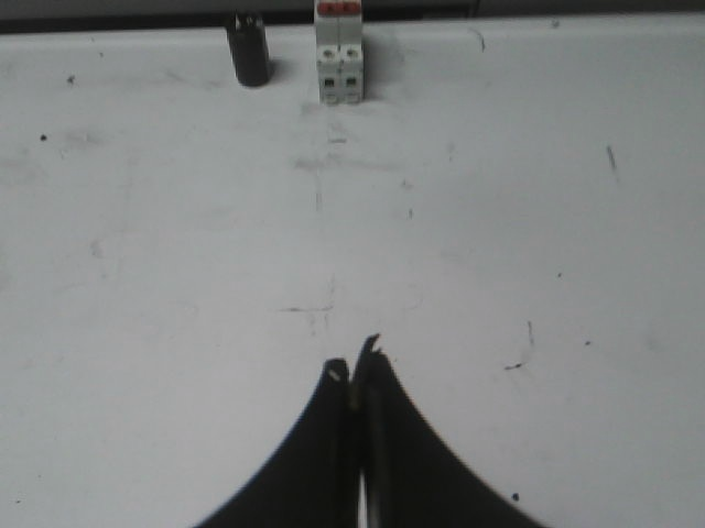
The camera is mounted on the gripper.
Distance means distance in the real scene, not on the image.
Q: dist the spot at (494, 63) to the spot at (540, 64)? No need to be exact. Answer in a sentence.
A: It's about 0.04 metres.
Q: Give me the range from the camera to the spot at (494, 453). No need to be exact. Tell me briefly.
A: Depth: 0.31 metres.
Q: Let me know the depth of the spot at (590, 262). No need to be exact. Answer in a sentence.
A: The spot at (590, 262) sits about 0.37 metres away.
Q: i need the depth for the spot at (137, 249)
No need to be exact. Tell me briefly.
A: 0.38 metres or so.
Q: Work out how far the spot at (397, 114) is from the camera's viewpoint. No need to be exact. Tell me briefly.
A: Close to 0.44 metres.
